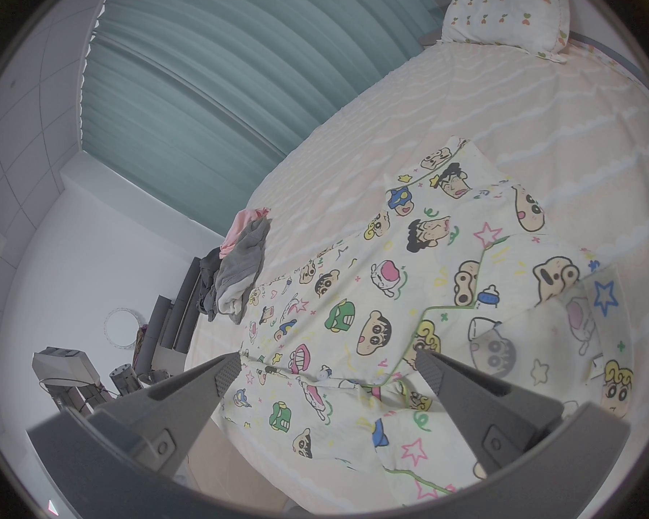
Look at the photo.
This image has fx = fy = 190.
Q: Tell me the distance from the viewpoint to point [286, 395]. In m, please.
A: 0.216 m
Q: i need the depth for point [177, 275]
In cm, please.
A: 204.6 cm
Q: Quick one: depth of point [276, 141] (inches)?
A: 53.4 in
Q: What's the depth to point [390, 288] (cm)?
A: 21.6 cm
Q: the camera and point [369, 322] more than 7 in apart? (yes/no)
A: yes
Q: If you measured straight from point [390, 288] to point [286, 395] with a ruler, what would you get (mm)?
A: 198 mm
